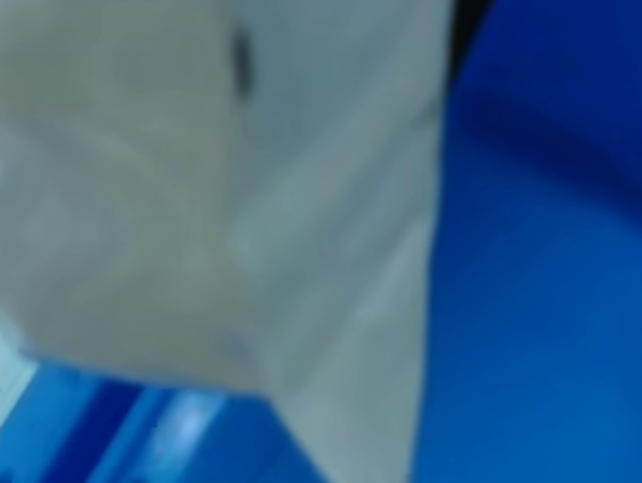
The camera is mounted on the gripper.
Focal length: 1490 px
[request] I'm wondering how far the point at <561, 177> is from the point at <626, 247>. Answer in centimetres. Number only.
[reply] 2.2
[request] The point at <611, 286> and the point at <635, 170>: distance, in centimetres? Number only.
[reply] 2.8
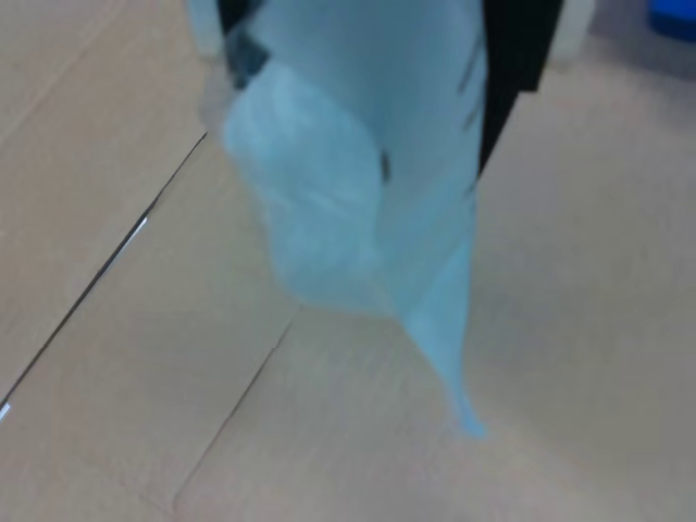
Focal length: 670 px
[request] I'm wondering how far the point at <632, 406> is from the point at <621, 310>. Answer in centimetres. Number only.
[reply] 3.3
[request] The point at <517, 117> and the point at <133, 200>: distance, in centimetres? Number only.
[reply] 15.6
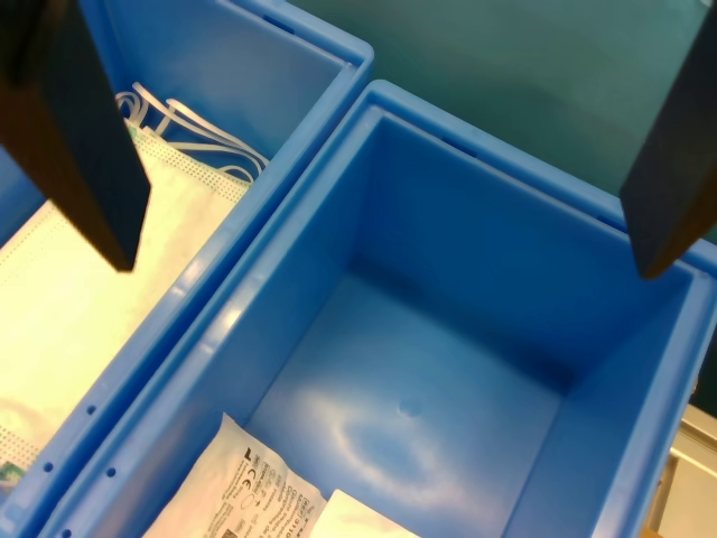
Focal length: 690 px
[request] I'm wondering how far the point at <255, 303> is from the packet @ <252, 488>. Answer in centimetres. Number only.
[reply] 9.2
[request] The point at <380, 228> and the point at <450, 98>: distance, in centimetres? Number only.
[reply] 9.3
